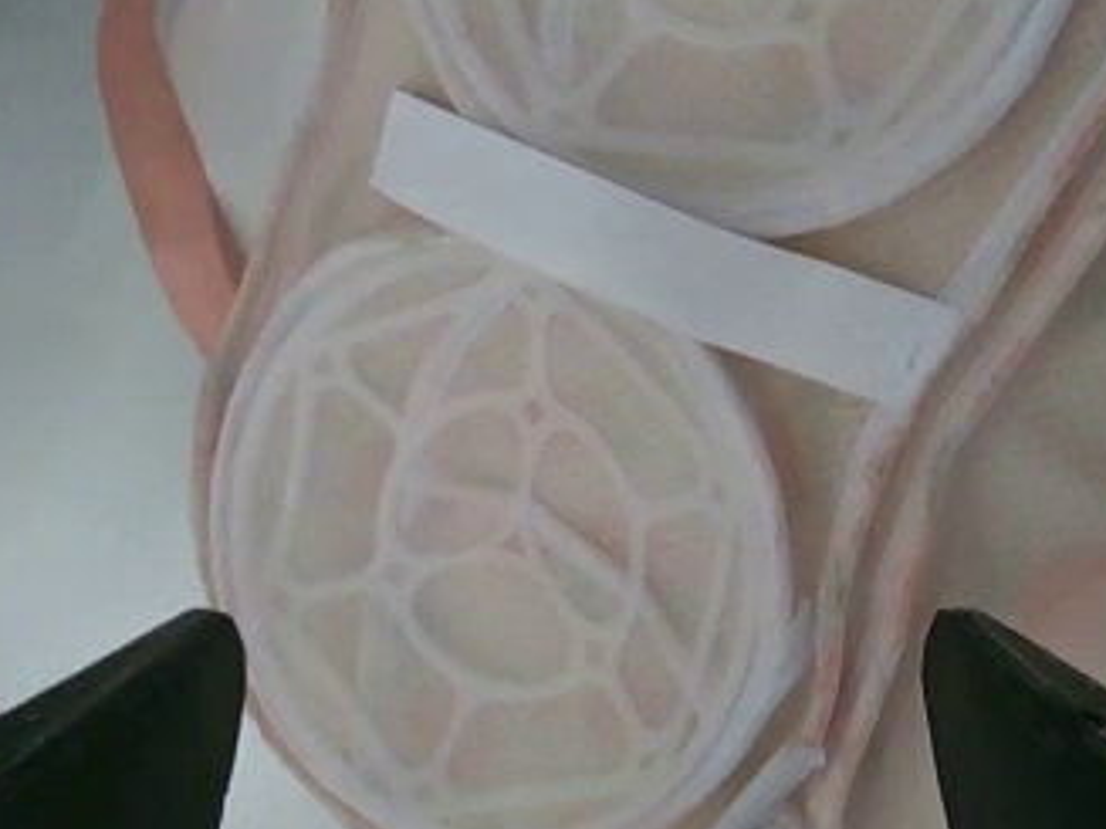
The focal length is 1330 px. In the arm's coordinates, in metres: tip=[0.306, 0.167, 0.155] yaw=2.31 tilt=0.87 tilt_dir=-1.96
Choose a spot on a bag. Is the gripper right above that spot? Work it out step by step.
Bag: pixel (833, 214)
Spot straight below the gripper: (877, 501)
Error right in the picture ≈ -0.009 m
Error up in the picture ≈ 0.056 m
Picture right, in the arm's axes = (cos(yaw), sin(yaw)) = (cos(2.31), sin(2.31)) = (-0.674, 0.739)
Picture up, in the arm's axes = (-sin(yaw), cos(yaw)) = (-0.739, -0.674)
Move = error right * picture right + error up * picture up = -0.009 * (-0.674, 0.739) + 0.056 * (-0.739, -0.674) = (-0.035, -0.044) m
Target = tip + move = (0.306, 0.167) + (-0.035, -0.044) = (0.271, 0.123) m
Length of the move = sqrt((-0.035)^2 + (-0.044)^2) = 0.056 m
Lined up (within 0.02 m)? 0.056 >= 0.02, so no
